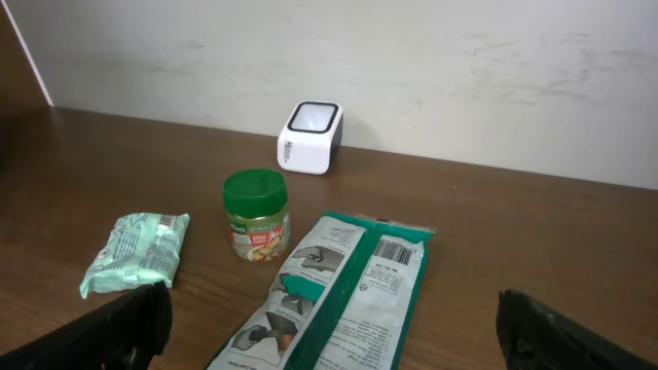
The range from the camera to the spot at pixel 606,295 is 12.7 in.
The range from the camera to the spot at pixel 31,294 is 12.8 in.
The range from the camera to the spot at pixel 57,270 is 14.0 in.
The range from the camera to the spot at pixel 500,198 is 19.1 in.
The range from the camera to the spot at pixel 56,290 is 13.0 in.
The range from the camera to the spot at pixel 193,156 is 24.3 in.
